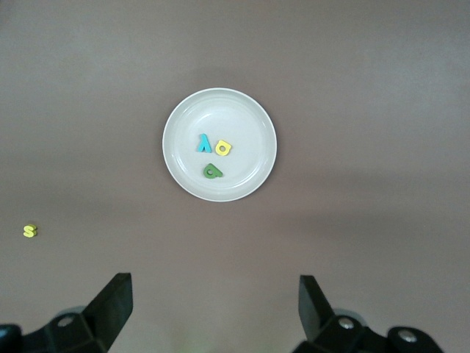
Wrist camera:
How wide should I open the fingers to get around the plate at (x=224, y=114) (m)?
~0.198 metres
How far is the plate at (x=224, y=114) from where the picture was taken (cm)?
~49.9 centimetres
